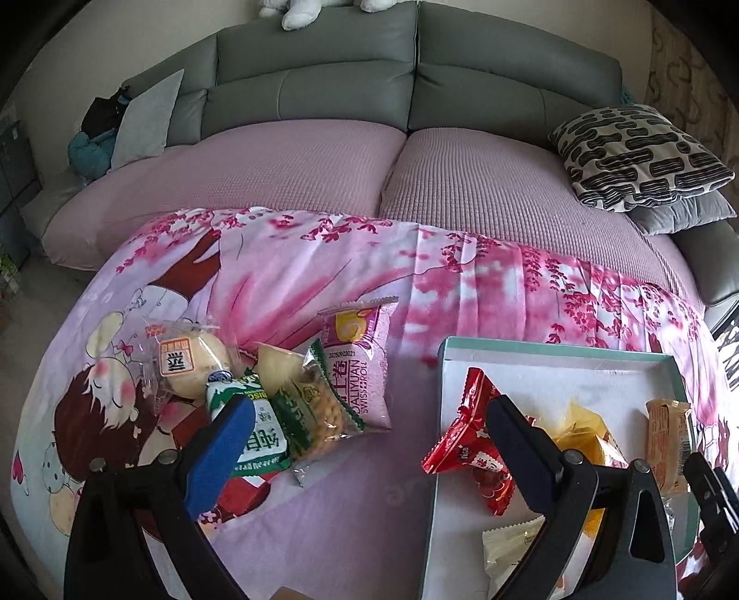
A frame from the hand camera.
Which is closer to where the photo was taken from, the cloth at (485, 286) or the red packet at (467, 434)? The red packet
Which is closer to where the photo was taken from, the wrapped bun at (193, 373) or the mauve seat cover at (300, 171)? The wrapped bun
Which is closer to where the photo was taken from, the spot at pixel (184, 483) or the green-white biscuit pack at (261, 434)? The spot at pixel (184, 483)
Which is closer to where the photo was taken from, the pink Swiss-roll pack at (358, 369) or the green peanut pack at (319, 416)? The green peanut pack
